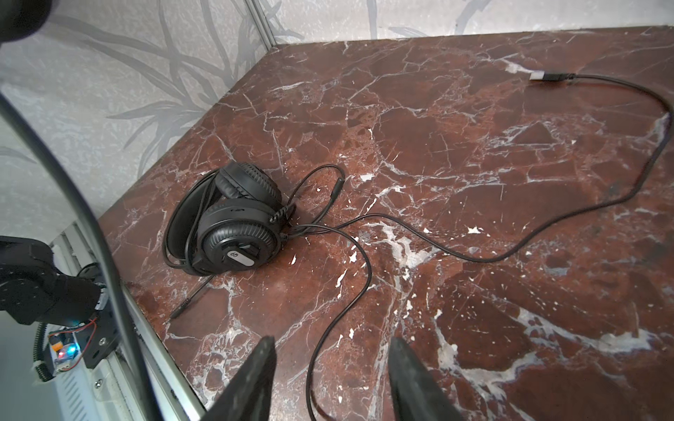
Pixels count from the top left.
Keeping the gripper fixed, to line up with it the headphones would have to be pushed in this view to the right.
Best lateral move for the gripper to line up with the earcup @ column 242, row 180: left.
